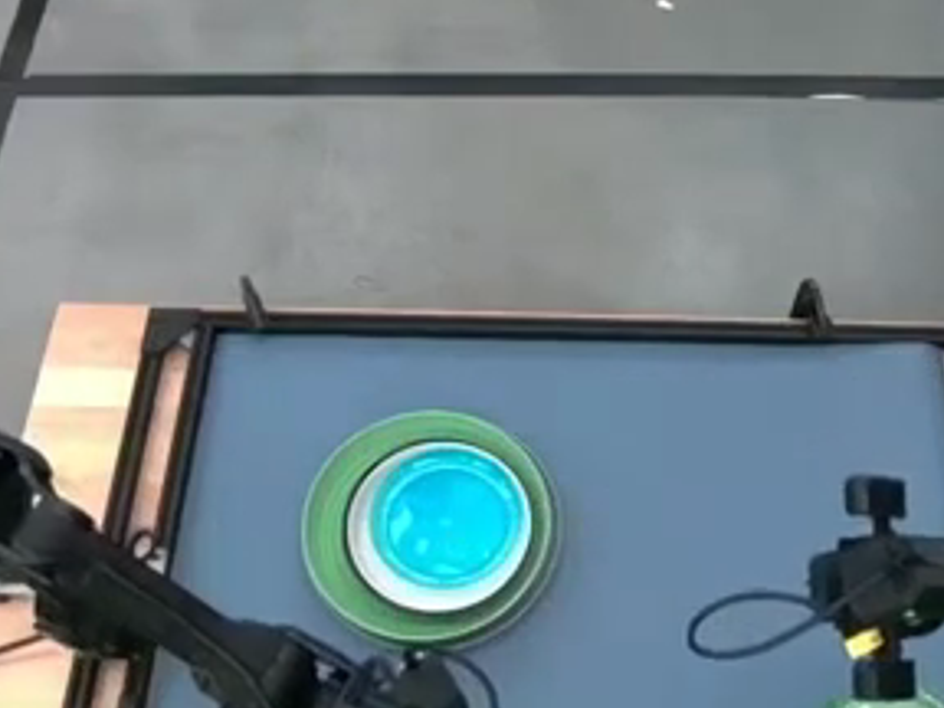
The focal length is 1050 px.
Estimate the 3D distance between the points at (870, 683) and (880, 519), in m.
0.13
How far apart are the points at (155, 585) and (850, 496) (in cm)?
53.6
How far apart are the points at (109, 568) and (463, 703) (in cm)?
30.8
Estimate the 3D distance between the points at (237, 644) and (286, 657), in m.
0.04
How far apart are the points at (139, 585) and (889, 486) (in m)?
0.58
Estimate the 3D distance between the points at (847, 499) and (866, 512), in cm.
2.1
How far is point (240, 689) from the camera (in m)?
0.74
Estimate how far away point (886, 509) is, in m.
0.85
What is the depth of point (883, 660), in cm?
82.4
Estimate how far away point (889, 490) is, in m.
0.85
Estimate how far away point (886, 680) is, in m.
0.82
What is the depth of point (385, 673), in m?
0.93
